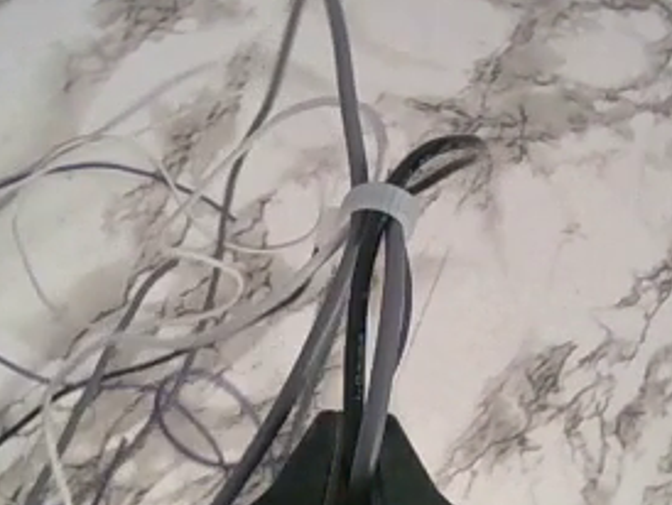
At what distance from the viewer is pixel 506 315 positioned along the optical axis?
49.8cm

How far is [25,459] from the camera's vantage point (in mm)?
373

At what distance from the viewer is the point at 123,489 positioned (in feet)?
1.261

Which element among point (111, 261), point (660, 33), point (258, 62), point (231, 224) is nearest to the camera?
point (111, 261)

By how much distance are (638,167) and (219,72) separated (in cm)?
26.4

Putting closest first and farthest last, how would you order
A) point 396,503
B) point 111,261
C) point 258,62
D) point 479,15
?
point 396,503
point 111,261
point 258,62
point 479,15

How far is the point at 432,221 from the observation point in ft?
1.633

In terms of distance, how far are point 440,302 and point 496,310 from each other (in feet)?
0.111

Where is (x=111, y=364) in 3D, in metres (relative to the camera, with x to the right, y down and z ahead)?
(-0.093, 0.047, 0.400)

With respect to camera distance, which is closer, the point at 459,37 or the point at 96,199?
the point at 96,199

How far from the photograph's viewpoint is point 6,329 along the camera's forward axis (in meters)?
0.387

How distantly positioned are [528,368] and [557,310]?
42mm

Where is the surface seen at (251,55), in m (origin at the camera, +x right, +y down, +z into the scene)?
(-0.042, -0.097, 0.485)

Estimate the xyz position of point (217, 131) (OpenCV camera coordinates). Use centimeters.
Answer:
(-5.6, -5.7, 46.1)

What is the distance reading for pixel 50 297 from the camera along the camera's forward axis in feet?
1.311

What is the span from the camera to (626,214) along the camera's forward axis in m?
0.560

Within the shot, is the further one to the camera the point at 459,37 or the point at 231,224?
the point at 459,37

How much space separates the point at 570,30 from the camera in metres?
0.594

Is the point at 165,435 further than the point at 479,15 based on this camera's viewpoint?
No

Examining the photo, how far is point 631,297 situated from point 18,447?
13.37 inches

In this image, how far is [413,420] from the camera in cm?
45.2

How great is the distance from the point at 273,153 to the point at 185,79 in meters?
0.054

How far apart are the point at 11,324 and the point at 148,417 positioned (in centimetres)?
6.7
